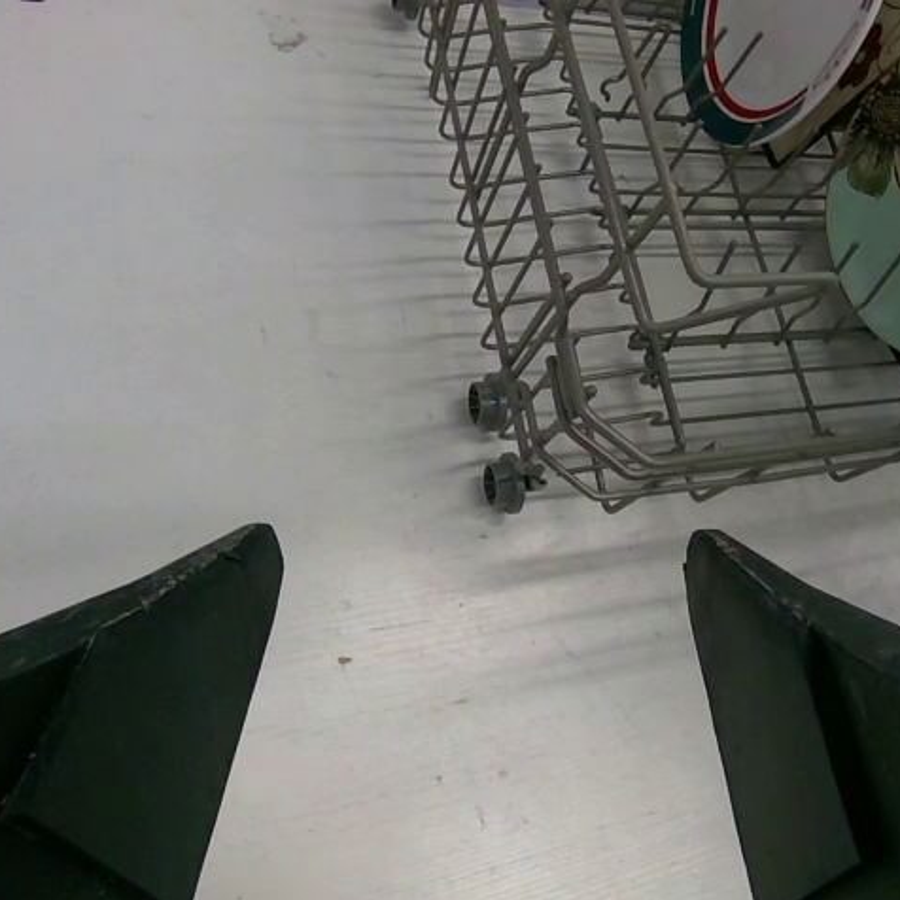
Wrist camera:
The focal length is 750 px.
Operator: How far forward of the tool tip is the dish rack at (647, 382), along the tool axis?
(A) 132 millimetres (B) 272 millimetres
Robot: (B)
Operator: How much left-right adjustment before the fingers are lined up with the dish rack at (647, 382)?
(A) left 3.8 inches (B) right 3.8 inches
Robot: (B)
